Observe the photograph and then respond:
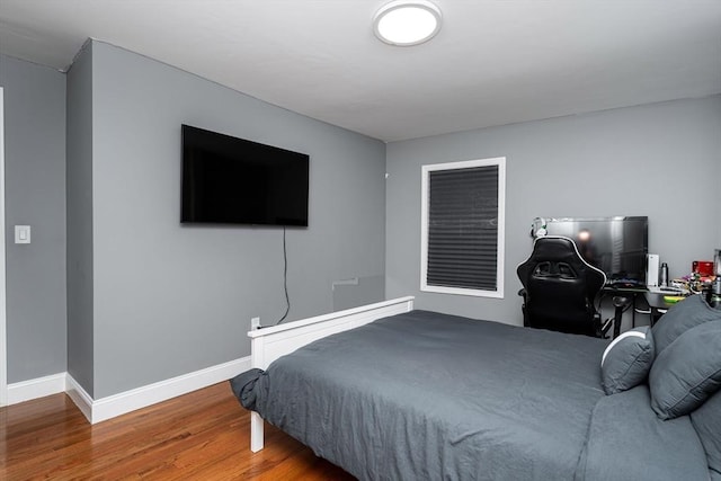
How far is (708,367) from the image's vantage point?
1155 millimetres

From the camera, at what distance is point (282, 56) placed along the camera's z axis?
2.49m

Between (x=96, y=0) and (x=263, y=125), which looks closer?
(x=96, y=0)

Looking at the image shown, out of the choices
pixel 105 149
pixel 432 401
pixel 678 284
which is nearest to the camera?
pixel 432 401

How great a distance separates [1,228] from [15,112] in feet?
2.63

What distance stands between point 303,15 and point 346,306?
2986 mm

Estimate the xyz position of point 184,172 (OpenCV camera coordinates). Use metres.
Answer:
(-1.30, -0.50, 2.73)

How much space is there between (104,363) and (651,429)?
286 cm

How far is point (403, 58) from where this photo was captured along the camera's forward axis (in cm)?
249

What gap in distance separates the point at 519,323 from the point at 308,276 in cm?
224

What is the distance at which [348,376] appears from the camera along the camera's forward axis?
5.42 feet

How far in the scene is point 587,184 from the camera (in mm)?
3520

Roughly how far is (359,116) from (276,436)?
2.90 metres

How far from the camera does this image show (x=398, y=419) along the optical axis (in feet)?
4.70

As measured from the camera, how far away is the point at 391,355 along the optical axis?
188cm

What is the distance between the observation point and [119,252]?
2.46m

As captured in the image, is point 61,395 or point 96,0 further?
point 61,395

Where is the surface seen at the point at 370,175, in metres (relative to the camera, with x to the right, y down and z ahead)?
(0.12, -0.80, 4.53)

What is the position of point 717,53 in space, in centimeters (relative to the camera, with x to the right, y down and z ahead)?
(228, -119, 237)

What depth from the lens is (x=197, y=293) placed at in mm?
2895

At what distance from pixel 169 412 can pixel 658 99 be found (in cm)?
454

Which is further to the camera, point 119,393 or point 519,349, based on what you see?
point 119,393

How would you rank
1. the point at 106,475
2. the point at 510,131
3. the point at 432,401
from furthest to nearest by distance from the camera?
the point at 510,131 → the point at 106,475 → the point at 432,401
